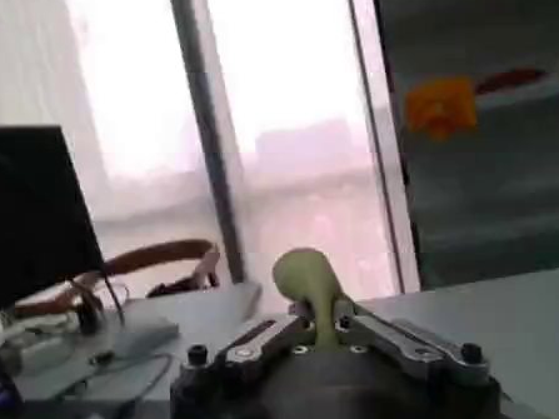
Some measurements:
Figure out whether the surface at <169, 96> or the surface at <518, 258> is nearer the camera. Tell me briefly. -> The surface at <518, 258>.
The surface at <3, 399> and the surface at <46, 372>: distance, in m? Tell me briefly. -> About 0.12 metres apart.
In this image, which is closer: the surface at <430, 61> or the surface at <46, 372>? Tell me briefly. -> Should be the surface at <46, 372>.
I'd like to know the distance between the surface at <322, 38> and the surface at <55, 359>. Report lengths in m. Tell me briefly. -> Straight line: 1.44 metres.
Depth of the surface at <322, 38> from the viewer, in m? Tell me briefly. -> Somewhere near 1.64 metres.
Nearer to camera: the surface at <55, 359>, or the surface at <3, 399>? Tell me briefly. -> The surface at <3, 399>, it seems.
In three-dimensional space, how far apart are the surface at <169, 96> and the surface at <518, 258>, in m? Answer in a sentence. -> The distance is about 1.53 metres.
